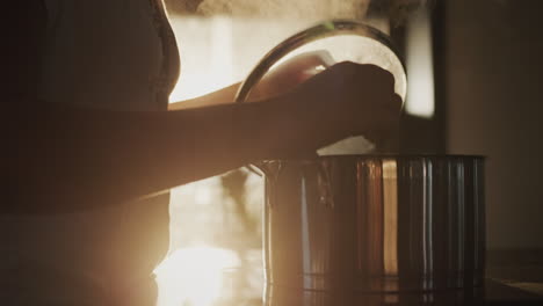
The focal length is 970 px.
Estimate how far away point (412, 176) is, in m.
1.029
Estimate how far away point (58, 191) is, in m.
0.922
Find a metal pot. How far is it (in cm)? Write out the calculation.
Location: (376, 223)
Edges: (265, 225), (483, 220)
Size in the image = √((483 − 265)² + (225 − 220)²) = 218 px
Physical size ≈ 23.5 cm
Distance from the camera = focal length × physical size ÷ size in the image = 970 × 23.5 ÷ 218 = 104.6 cm
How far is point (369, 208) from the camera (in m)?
1.034
